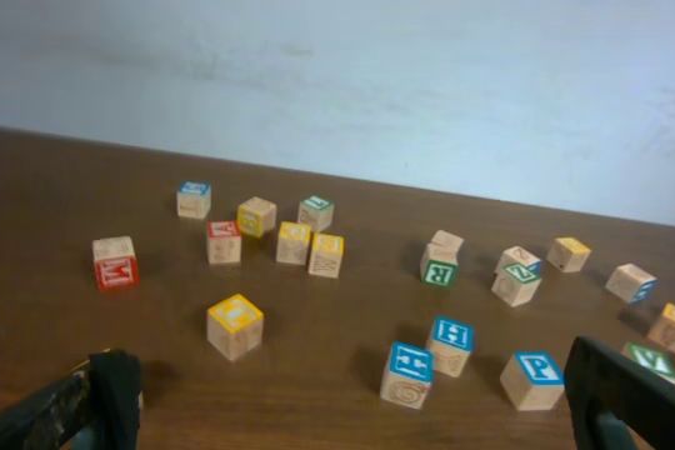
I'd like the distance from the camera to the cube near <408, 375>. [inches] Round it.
11
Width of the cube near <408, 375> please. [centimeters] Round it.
3
